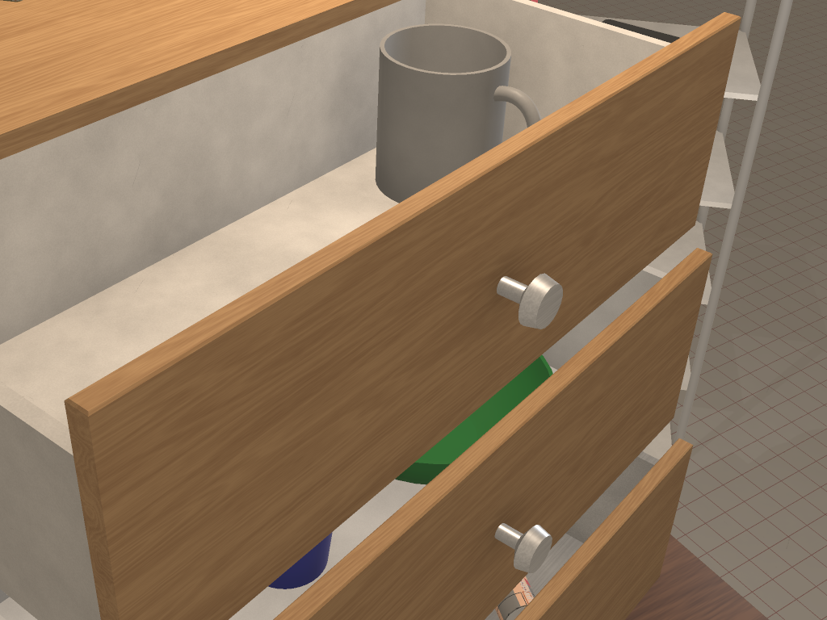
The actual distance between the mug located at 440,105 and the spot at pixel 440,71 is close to 8.5 cm.
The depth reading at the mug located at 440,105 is 72.0 cm.
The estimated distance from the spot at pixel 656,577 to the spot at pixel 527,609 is 25.1 cm.
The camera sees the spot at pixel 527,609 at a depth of 71.5 cm.
